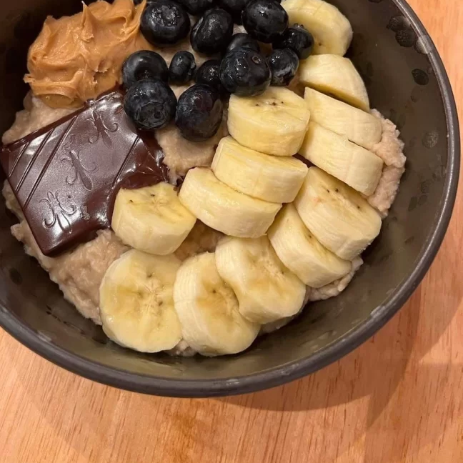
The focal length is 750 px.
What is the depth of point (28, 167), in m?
0.229
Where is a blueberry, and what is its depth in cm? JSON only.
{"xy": [198, 112], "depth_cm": 22.0}
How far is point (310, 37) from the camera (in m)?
0.234
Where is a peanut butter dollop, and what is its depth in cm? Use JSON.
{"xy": [85, 51], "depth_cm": 24.0}
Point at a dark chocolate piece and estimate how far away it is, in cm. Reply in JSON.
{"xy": [80, 171], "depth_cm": 23.0}
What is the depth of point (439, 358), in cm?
22.7
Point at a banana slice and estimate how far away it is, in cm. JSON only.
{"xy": [140, 302], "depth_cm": 21.5}
